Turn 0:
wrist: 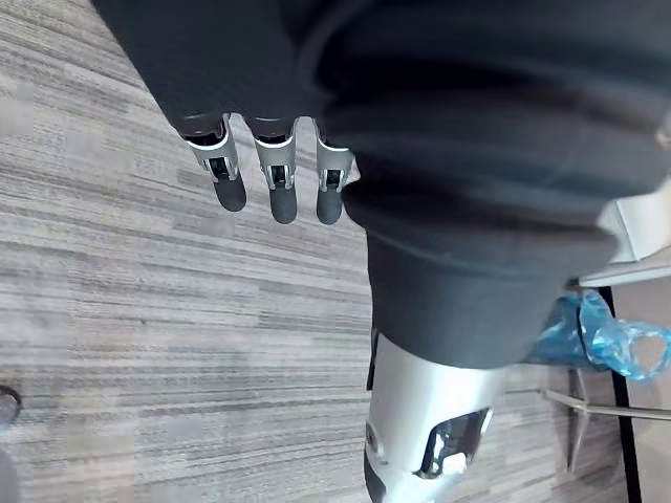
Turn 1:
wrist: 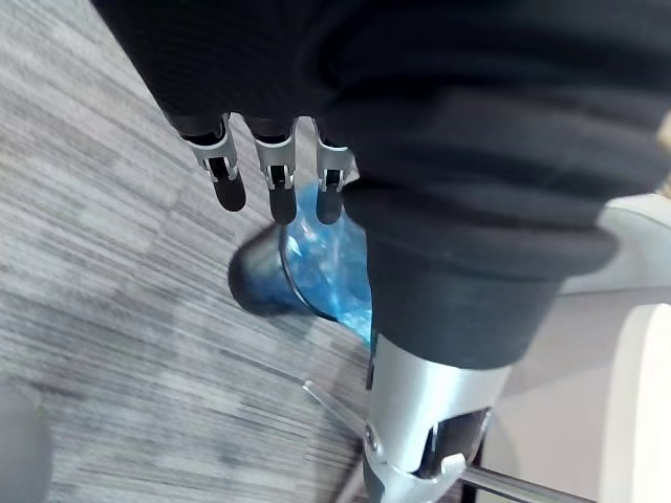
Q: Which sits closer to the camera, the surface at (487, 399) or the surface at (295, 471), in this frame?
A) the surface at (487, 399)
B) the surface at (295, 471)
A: A
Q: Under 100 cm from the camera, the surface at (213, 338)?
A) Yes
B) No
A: A
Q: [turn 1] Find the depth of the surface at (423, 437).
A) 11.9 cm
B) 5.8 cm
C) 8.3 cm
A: C
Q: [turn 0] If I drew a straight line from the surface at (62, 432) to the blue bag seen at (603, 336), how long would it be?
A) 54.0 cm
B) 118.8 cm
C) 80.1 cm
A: B
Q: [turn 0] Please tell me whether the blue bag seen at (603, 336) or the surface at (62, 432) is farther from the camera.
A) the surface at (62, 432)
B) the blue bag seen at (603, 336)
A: B
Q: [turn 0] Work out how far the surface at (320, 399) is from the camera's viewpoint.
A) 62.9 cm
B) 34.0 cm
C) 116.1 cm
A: A
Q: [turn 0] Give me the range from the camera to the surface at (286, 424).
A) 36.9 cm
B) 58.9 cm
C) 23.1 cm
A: B
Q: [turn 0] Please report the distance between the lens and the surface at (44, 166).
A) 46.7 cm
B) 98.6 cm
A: A
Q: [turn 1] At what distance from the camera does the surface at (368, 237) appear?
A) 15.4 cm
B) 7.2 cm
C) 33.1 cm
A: B
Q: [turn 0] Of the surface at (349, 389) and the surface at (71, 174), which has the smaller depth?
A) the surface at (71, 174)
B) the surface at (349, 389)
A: A
